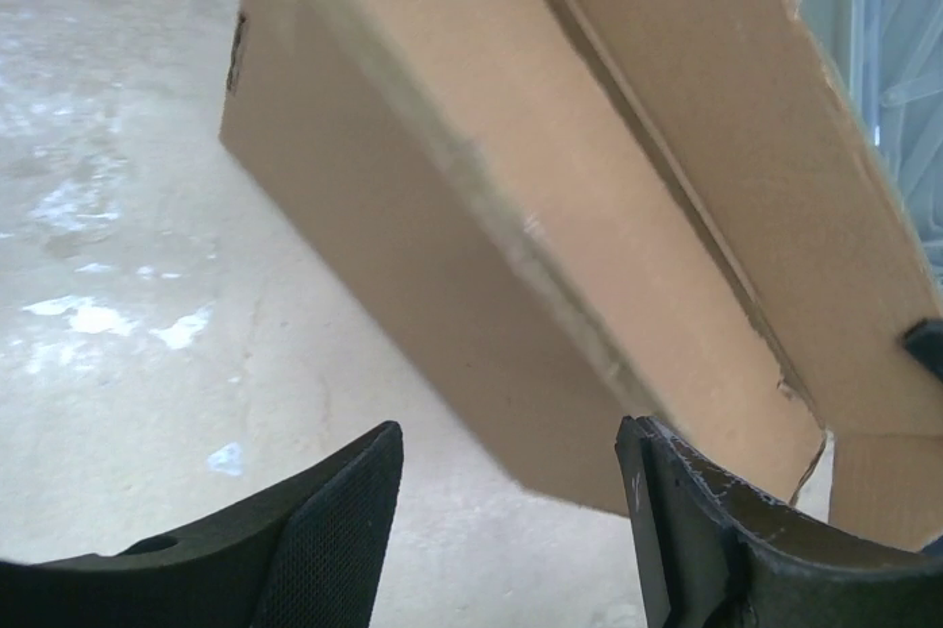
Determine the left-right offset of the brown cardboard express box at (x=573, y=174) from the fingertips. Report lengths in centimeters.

Right: 1.5 centimeters.

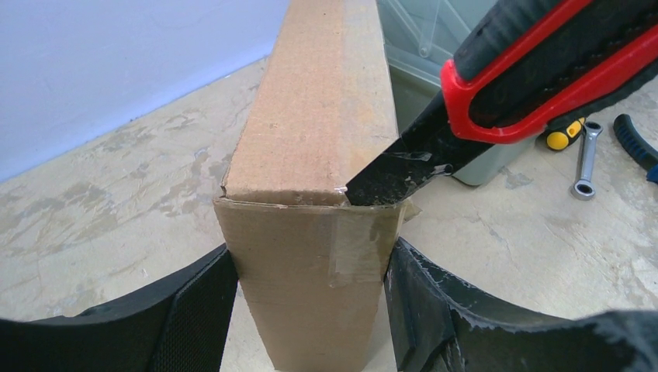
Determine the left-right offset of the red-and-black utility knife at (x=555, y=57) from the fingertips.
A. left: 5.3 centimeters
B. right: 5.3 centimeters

B

